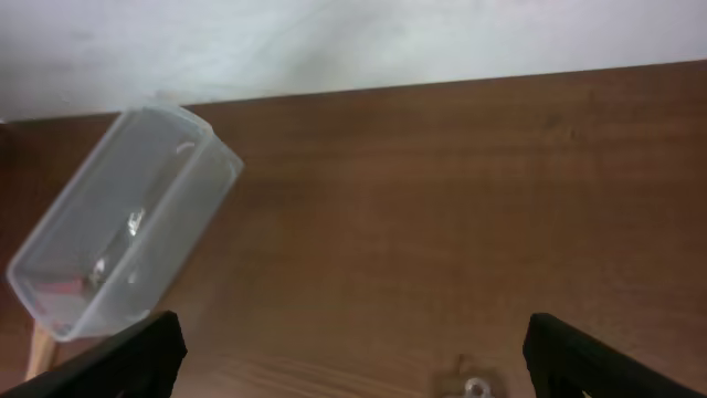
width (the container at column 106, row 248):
20.5 cm.
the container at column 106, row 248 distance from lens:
58.2 cm.
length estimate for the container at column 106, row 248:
31.5 cm.
